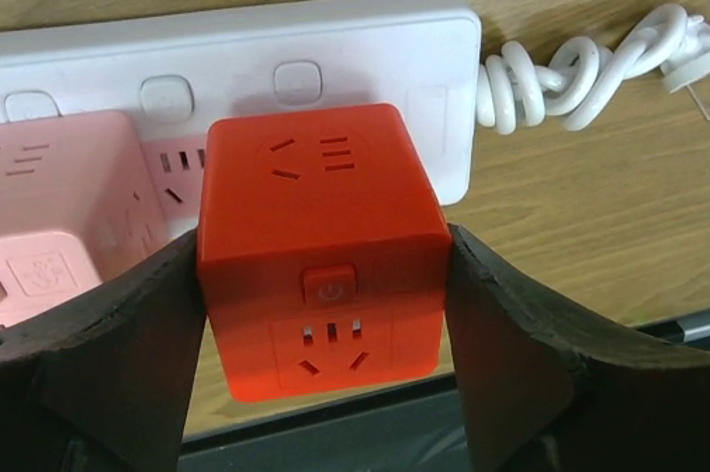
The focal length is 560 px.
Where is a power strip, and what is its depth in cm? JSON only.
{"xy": [180, 73], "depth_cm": 17.6}
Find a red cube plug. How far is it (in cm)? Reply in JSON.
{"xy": [324, 239], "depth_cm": 12.5}
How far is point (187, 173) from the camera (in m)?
0.195
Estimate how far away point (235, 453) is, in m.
0.340
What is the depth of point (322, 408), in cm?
33.4
